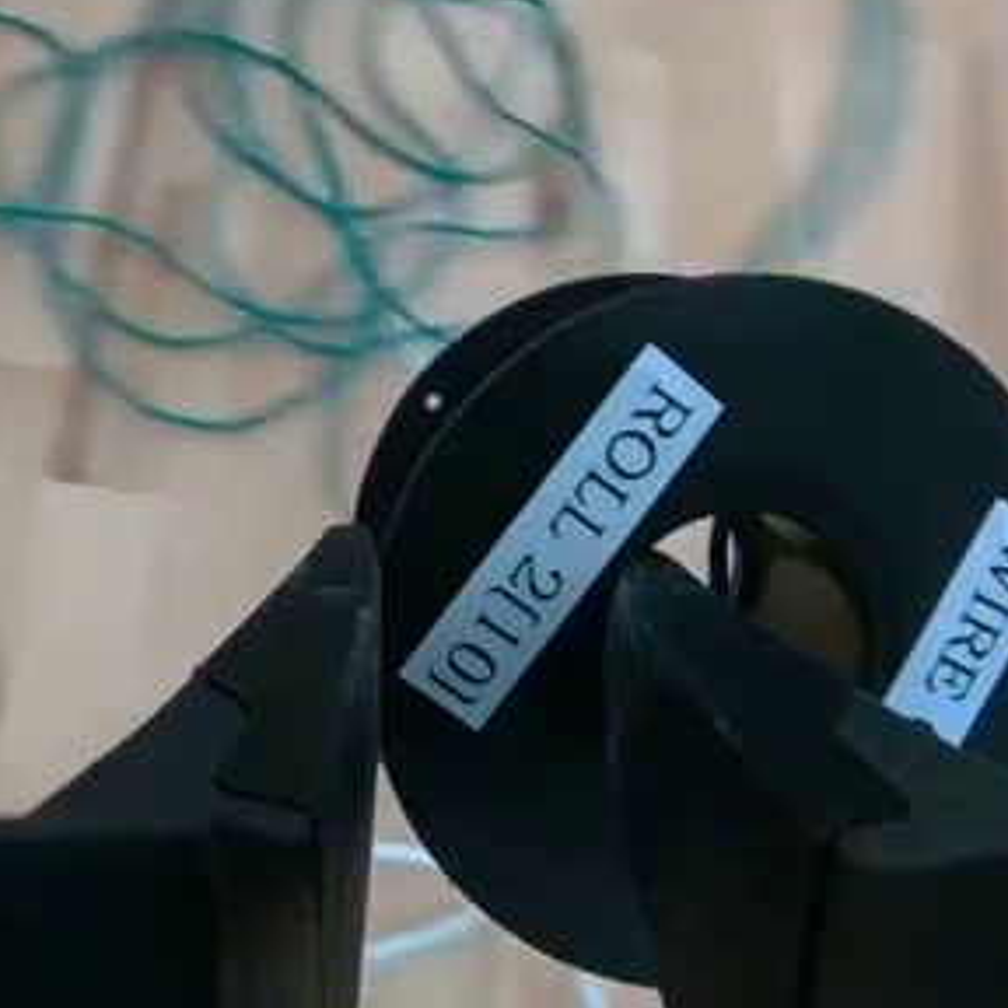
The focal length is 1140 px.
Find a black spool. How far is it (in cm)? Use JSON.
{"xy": [873, 439], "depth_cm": 10.9}
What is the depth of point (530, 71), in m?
0.379
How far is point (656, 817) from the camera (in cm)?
8.2
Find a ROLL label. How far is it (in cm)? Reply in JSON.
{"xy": [652, 418], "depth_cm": 10.6}
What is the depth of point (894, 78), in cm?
41.0
